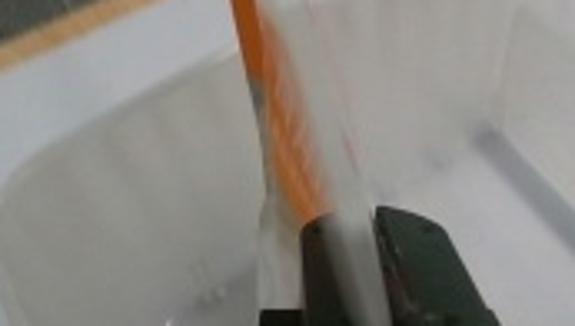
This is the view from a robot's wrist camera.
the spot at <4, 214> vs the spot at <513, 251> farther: the spot at <513, 251>
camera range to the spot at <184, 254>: 23.6 centimetres
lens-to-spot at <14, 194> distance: 17.9 centimetres
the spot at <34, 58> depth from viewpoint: 33.9 centimetres
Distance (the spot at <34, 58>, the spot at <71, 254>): 16.8 centimetres
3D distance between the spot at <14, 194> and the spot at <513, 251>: 16.3 centimetres
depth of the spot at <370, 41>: 22.0 centimetres
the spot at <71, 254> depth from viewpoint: 19.9 centimetres
